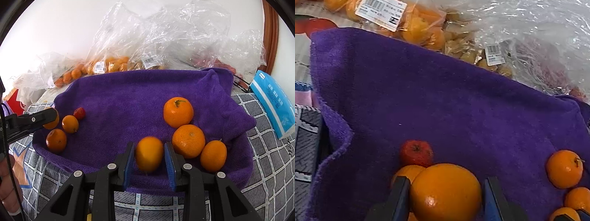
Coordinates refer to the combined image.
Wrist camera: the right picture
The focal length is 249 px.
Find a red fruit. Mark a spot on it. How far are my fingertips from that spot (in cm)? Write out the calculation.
Where the fingertips would meet: pixel (445, 185), depth ≈ 13.1 cm
Red fruit: pixel (416, 153), depth ≈ 16.7 cm
Ahead = object depth - fingertip depth = 16.7 - 13.1 = 3.6 cm
Right of the fingertips ≈ -2.0 cm
Down from the fingertips ≈ -1.2 cm
Straight-line distance = √(ahead² + right² + down²) = √(3.6² + (-2.0)² + (-1.2)²) = 4.3 cm
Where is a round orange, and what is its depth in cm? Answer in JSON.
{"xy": [445, 197], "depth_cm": 10.1}
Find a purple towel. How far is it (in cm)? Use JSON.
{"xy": [450, 115], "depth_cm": 23.9}
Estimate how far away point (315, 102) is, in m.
0.17
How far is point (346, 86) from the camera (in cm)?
17.0
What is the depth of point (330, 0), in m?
0.25
